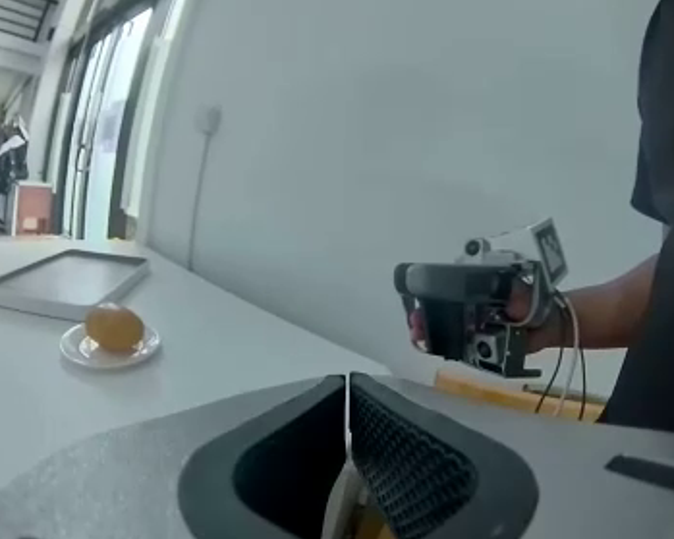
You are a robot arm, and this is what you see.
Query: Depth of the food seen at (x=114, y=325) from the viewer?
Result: 37.0 cm
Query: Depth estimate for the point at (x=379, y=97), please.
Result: 64.4 cm
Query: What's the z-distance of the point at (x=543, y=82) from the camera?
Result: 48.5 cm
